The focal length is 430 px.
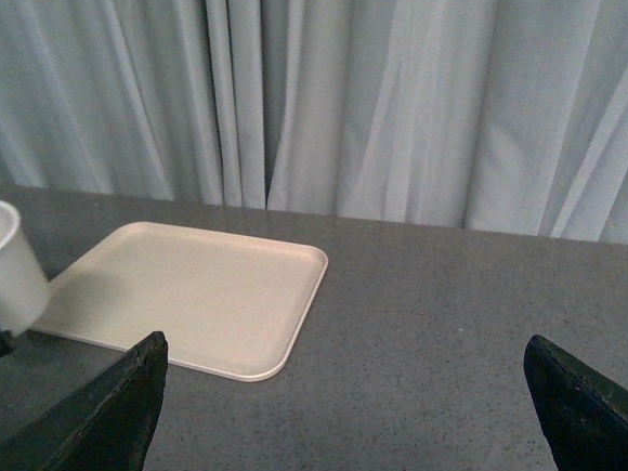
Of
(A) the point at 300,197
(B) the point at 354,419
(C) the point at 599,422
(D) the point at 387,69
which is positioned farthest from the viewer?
(A) the point at 300,197

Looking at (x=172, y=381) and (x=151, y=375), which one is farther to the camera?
(x=172, y=381)

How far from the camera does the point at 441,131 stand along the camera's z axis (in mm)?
574

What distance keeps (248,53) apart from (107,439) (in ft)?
1.85

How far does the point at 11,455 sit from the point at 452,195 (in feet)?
2.04

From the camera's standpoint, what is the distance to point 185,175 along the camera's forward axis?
71.0cm

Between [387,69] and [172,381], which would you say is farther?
[387,69]

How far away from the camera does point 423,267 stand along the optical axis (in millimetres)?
547

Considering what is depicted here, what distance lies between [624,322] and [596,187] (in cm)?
17.4

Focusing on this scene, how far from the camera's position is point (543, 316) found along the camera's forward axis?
0.47 m

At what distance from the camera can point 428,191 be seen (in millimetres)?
615

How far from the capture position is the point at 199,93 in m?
0.60

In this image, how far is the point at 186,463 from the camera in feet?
1.06

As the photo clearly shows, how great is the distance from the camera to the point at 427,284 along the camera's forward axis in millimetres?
516

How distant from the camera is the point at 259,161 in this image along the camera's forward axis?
648 millimetres

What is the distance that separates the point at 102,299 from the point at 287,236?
0.829 feet

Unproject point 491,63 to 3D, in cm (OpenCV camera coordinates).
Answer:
(20.8, -20.2, 51.1)

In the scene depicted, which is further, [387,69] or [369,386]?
[387,69]

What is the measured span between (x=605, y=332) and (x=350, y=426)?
293 millimetres

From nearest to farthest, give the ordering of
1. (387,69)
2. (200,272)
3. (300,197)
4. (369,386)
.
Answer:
(369,386) → (387,69) → (200,272) → (300,197)

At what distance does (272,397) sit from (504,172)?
0.40 m

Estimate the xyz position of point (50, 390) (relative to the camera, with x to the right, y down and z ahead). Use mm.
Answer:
(-241, 141, 384)

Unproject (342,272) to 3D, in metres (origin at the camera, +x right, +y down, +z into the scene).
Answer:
(0.036, 0.046, 0.541)
